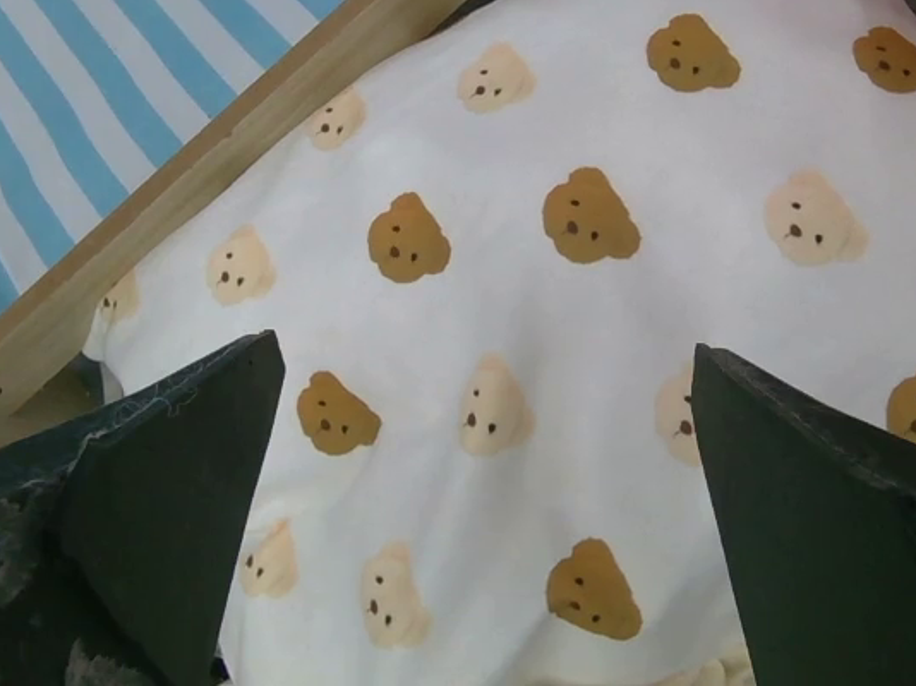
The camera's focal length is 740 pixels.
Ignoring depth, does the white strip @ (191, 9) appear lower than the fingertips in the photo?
no

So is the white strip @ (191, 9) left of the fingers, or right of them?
left

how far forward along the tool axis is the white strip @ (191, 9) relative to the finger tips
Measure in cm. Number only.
30.6

